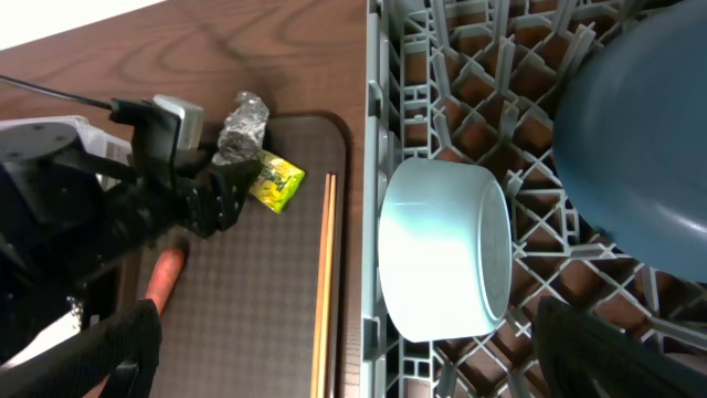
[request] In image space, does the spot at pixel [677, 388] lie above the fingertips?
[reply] No.
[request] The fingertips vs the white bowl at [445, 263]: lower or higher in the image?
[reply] In the image, the fingertips appear lower than the white bowl at [445, 263].
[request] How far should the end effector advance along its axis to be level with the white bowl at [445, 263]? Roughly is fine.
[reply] About 3 in along the axis.
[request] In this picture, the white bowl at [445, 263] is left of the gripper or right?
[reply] Going by the photo, right.
